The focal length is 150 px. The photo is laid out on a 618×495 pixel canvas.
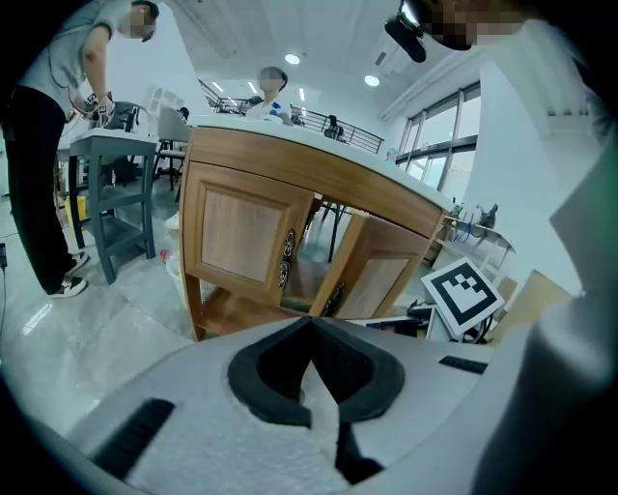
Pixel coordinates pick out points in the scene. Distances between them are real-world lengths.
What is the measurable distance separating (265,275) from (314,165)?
0.247 meters

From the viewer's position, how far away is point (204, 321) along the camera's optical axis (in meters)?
0.451

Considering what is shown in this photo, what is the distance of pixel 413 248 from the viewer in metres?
0.287

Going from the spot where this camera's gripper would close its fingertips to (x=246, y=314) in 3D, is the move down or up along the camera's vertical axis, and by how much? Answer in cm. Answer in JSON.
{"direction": "down", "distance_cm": 25.1}

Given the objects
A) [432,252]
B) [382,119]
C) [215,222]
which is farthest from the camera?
[382,119]

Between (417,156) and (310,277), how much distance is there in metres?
5.004

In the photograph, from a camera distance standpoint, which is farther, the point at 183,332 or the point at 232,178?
the point at 183,332

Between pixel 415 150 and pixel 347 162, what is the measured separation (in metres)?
5.109

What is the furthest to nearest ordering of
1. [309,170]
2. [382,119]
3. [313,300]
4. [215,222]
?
[382,119]
[313,300]
[215,222]
[309,170]

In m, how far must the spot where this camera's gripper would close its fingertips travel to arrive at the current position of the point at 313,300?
0.282

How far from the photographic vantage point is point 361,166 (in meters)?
0.236

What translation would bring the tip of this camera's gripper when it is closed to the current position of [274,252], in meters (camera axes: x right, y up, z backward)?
(-0.076, 0.035, -0.186)

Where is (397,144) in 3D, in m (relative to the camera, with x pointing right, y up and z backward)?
(3.294, 3.659, -4.228)

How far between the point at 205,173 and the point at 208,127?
9.7 centimetres

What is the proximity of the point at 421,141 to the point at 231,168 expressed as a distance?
5470mm

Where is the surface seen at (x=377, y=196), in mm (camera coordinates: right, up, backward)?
(132, 90, -255)

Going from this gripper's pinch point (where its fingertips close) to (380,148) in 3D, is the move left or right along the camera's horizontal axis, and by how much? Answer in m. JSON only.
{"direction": "right", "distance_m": 2.887}

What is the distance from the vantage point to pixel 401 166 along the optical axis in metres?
4.088

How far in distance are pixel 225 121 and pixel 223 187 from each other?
0.131m

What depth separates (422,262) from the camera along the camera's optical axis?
1915 mm

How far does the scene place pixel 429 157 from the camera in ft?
9.366

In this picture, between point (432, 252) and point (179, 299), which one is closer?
point (179, 299)

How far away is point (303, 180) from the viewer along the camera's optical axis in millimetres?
249

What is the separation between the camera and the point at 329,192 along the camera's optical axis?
0.838 feet

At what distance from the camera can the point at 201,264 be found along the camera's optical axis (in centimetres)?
31.7

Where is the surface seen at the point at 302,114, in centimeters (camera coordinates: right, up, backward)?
(-19.4, 520.6, -470.4)
